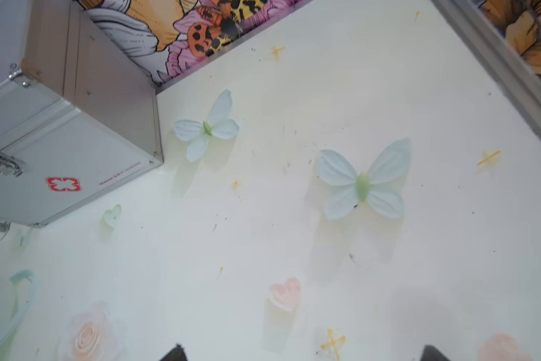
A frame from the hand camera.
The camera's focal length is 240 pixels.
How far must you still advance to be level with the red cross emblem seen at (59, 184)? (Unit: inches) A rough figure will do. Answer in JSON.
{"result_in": 10}
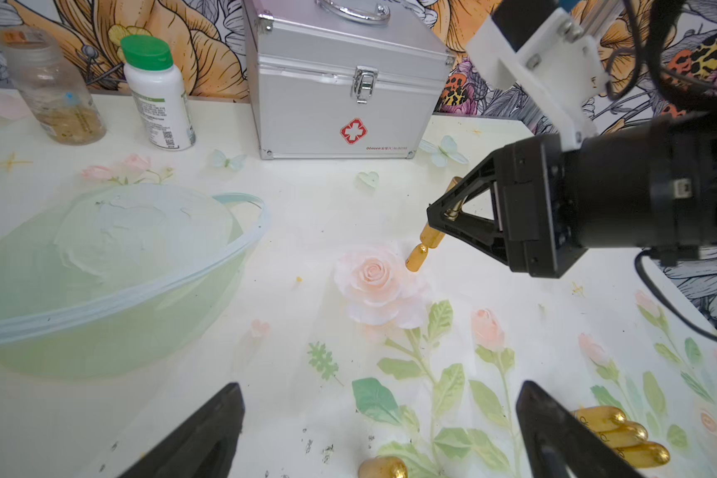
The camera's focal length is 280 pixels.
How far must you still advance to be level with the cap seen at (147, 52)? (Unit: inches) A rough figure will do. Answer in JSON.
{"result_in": 11}
